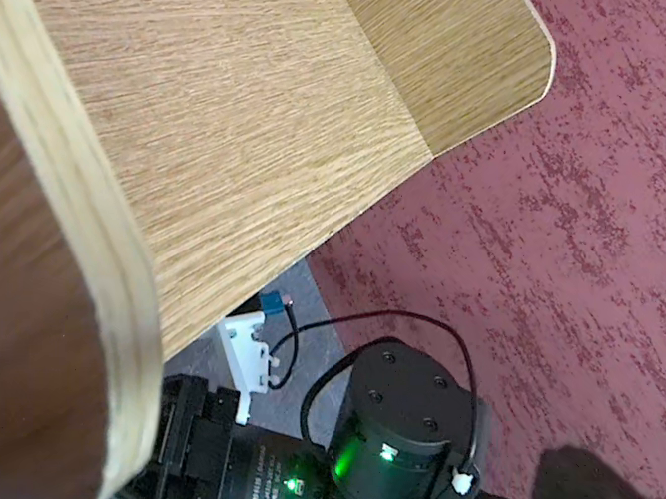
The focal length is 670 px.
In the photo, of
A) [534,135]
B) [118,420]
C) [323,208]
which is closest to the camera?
[118,420]

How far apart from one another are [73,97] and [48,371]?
0.104 ft

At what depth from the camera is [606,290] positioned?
751 mm

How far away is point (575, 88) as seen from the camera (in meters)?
0.716

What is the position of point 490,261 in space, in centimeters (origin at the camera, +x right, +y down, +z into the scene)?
(16.5, 0.6, 79.6)

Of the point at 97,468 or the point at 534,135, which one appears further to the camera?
the point at 534,135

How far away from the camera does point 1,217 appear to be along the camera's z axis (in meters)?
0.077

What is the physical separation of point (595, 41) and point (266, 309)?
45.4 cm

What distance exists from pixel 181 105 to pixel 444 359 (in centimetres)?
66.3

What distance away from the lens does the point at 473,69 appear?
340 millimetres

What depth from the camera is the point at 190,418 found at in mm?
380

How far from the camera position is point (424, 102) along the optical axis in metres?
0.356

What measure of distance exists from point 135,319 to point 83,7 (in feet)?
0.503

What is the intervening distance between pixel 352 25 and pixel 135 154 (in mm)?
192

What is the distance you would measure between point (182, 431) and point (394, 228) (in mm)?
501

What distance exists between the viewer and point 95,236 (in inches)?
3.02

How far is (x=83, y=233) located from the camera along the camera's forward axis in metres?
0.075

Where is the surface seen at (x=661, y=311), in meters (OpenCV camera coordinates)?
(0.306, 0.046, 0.732)

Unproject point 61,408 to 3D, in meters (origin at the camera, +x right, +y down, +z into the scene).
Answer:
(-0.033, 0.018, 0.082)

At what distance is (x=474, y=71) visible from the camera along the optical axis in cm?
34.1

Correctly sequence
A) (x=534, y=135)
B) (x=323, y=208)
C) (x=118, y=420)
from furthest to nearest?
(x=534, y=135)
(x=323, y=208)
(x=118, y=420)

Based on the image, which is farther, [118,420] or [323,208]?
[323,208]

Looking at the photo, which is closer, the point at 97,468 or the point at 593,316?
the point at 97,468
